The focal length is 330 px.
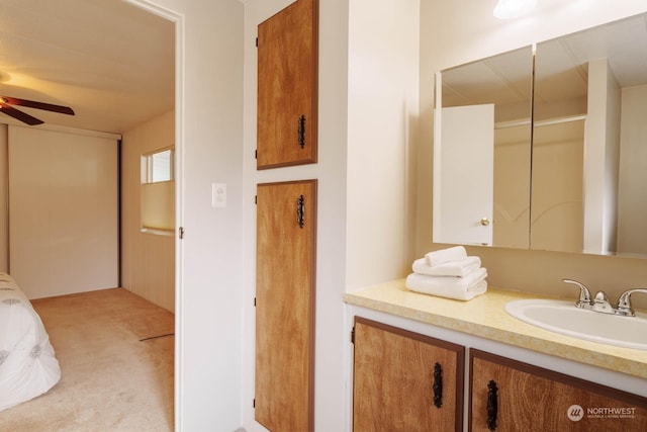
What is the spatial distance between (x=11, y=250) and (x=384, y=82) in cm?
546

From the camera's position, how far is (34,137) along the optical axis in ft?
15.1

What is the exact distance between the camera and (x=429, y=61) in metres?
1.76

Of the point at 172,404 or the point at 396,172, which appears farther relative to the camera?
the point at 172,404

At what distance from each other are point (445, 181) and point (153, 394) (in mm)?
2390

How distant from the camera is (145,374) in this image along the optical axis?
258 centimetres

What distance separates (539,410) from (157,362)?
282 cm

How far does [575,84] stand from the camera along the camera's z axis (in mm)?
1338

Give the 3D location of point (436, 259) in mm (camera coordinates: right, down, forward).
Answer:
(473, 182, 1385)

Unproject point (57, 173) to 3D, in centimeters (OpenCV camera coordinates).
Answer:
(-386, -62, 479)

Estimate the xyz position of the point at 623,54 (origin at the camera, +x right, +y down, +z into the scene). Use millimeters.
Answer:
(1110, -599, 1223)

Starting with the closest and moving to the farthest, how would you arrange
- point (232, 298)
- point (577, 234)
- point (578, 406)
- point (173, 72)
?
point (578, 406), point (577, 234), point (232, 298), point (173, 72)

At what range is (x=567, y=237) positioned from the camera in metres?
1.33

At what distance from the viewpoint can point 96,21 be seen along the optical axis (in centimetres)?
213

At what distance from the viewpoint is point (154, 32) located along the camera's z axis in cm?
229

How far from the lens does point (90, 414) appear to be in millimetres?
2088

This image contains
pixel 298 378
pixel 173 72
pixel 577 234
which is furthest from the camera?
pixel 173 72

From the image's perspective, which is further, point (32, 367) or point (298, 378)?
point (32, 367)

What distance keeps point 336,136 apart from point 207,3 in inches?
42.0

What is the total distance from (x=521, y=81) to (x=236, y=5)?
5.09 ft

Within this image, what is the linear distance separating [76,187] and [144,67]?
3145mm

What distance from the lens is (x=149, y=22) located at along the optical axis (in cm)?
217

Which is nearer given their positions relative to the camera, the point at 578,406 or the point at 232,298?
the point at 578,406
